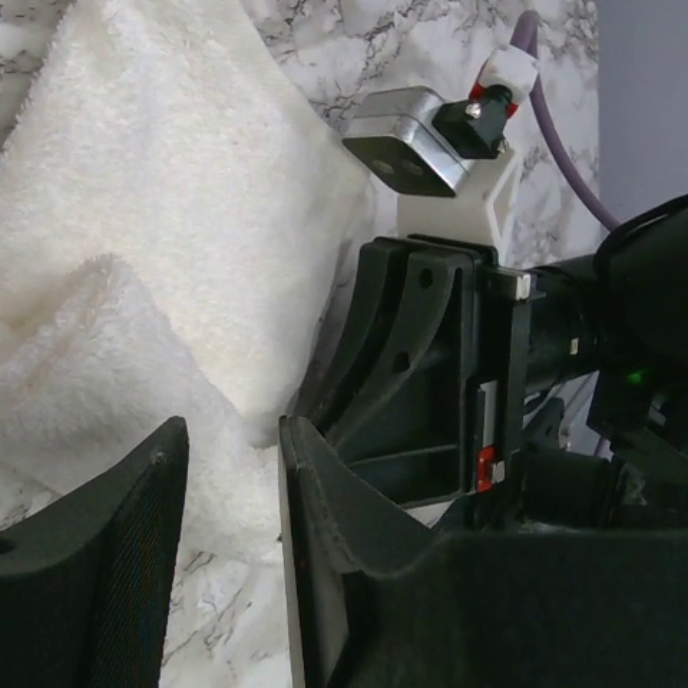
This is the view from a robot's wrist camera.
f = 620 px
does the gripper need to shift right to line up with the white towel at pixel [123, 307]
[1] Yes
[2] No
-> [2]
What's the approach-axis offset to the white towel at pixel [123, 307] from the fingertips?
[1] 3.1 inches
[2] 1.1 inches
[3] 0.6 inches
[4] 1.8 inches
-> [2]
